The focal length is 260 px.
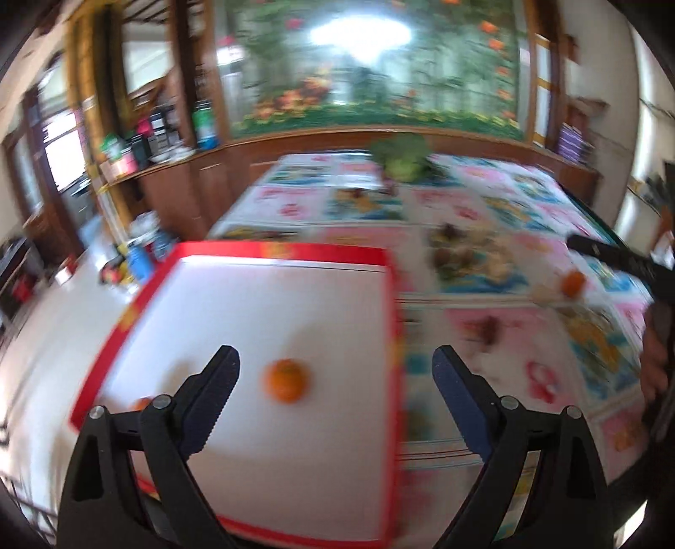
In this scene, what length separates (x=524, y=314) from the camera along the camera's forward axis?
0.220 meters

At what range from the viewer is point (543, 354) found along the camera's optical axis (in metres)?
0.181

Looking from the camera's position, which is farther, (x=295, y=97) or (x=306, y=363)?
(x=295, y=97)

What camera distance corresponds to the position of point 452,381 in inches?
3.32

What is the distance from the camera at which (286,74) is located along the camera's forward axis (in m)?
1.038

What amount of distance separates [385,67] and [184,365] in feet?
4.828

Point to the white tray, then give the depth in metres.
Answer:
(270, 304), 0.250 metres

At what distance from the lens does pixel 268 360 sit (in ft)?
0.661

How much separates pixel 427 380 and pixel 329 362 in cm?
8.0

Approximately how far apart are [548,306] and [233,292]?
0.356 m

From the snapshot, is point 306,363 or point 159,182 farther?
point 159,182

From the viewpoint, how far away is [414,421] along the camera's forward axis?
0.160m

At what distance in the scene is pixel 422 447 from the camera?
144mm

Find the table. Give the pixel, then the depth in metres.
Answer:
(506,330), 0.210 metres

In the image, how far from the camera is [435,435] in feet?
0.490

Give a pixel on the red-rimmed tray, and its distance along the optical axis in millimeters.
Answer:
(392, 321), 210 millimeters

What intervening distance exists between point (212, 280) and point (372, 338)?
0.190 m

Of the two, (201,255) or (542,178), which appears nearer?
(201,255)

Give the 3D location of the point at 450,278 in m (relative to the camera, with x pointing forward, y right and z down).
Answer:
(0.272, 0.130, 0.000)

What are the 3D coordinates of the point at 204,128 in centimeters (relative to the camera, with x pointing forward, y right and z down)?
(113.7, -72.2, -83.4)
